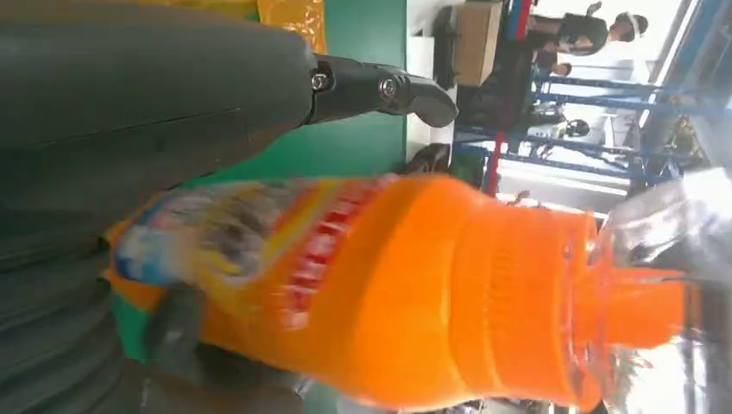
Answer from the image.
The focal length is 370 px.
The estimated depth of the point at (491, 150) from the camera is 2.19 metres.
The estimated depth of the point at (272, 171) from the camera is 0.46 metres.
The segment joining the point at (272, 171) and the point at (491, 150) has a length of 1.94 metres.
